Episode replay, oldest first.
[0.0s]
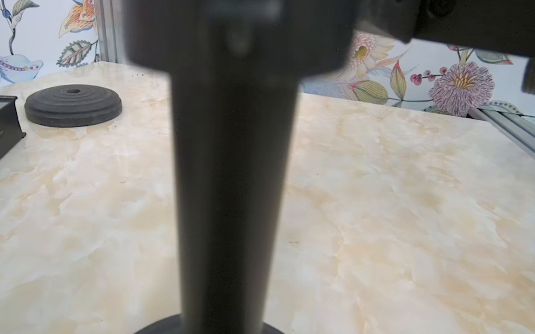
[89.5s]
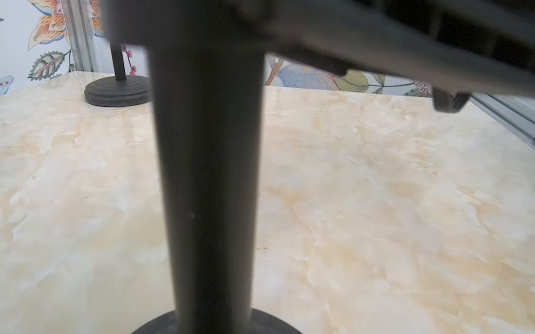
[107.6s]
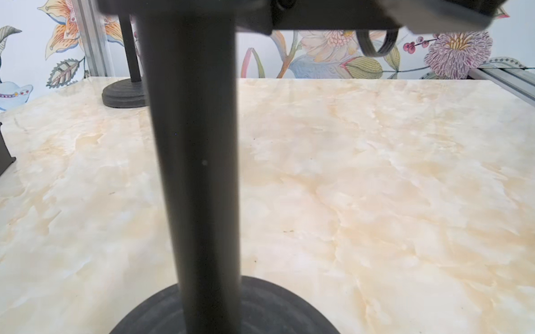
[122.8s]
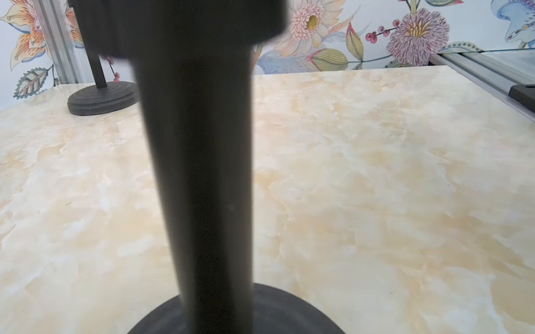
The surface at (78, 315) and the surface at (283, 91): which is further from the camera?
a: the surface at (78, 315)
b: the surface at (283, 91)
b
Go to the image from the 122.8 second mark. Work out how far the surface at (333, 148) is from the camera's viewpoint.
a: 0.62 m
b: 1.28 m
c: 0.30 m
c
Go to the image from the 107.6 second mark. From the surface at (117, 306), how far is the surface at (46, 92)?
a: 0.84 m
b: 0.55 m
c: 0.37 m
b
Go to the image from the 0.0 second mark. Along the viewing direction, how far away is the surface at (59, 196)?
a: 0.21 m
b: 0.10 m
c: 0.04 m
a
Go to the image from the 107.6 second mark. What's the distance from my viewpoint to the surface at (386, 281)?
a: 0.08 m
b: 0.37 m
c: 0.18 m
c
